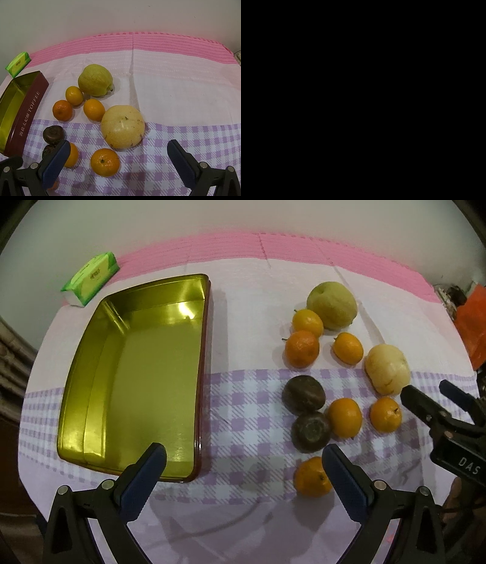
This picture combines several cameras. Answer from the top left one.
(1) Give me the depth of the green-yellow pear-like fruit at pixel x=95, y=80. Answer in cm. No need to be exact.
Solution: Estimated at 18cm.
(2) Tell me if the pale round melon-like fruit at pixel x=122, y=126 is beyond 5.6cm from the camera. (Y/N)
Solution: Y
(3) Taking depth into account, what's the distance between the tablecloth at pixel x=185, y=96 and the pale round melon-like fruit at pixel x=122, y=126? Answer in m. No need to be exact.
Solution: About 0.15m.
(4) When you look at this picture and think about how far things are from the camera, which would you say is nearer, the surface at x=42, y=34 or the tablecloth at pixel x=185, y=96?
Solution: I'd say the tablecloth at pixel x=185, y=96.
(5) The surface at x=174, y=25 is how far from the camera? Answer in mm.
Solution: Depth: 369mm.
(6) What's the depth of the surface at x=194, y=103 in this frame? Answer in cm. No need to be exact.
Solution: About 19cm.
